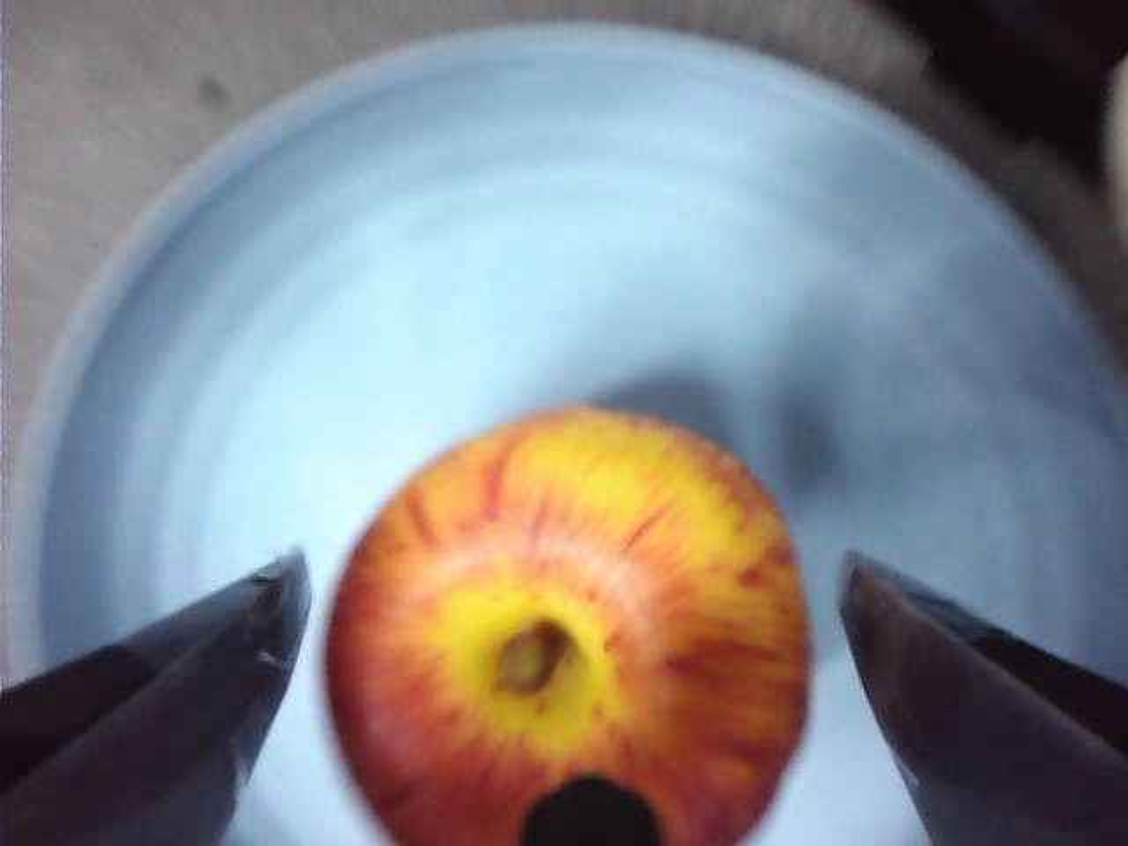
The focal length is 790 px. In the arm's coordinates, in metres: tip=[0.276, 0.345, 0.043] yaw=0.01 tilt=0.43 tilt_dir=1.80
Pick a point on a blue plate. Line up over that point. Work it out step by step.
Blue plate: at (487, 228)
Spot straight below the gripper: (577, 574)
Offset right in the image ~ -0.019 m
Offset up in the image ~ 0.064 m
Image right, in the arm's axes = (cos(yaw), sin(yaw)) = (cos(0.01), sin(0.01)) = (1.000, 0.010)
Image up, in the arm's axes = (-sin(yaw), cos(yaw)) = (-0.010, 1.000)
Move = offset right * image right + offset up * image up = -0.019 * (1.000, 0.010) + 0.064 * (-0.010, 1.000) = (-0.020, 0.064) m
Goal = tip + move = (0.276, 0.345) + (-0.020, 0.064) = (0.256, 0.409) m
Length of the move = sqrt((-0.020)**2 + 0.064**2) = 0.067 m
Lined up before the move (within 0.02 m)? 0.067 >= 0.02, so no
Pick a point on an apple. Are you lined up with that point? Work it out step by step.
Apple: at (570, 603)
Spot straight below the gripper: (577, 574)
Offset right in the image ~ 0.003 m
Offset up in the image ~ 0.003 m
Image right, in the arm's axes = (cos(yaw), sin(yaw)) = (cos(0.01), sin(0.01)) = (1.000, 0.010)
Image up, in the arm's axes = (-sin(yaw), cos(yaw)) = (-0.010, 1.000)
Move = offset right * image right + offset up * image up = 0.003 * (1.000, 0.010) + 0.003 * (-0.010, 1.000) = (0.003, 0.003) m
Goal = tip + move = (0.276, 0.345) + (0.003, 0.003) = (0.279, 0.348) m
Length of the move = sqrt(0.003**2 + 0.003**2) = 0.004 m
Lined up (within 0.02 m)? 0.004 < 0.02, so yes
